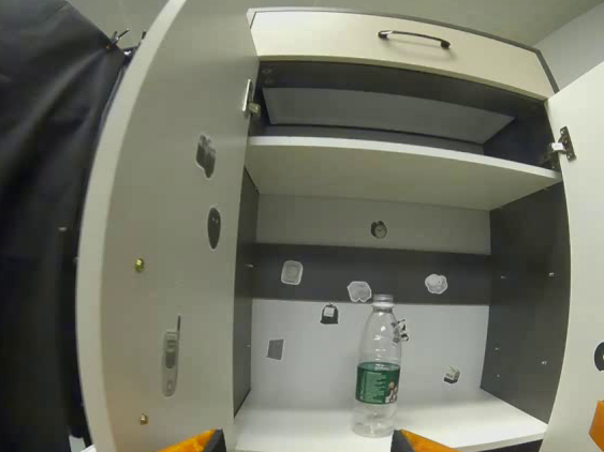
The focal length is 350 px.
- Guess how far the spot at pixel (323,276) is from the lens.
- 632 mm
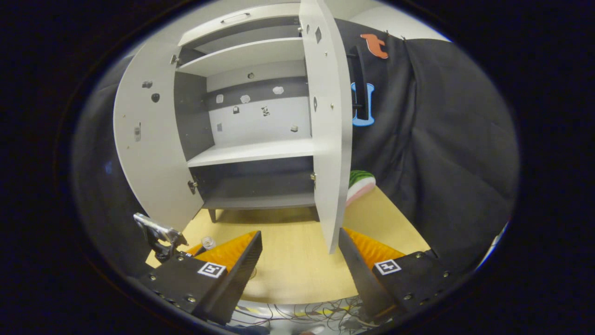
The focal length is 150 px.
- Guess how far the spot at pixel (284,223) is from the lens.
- 586 mm
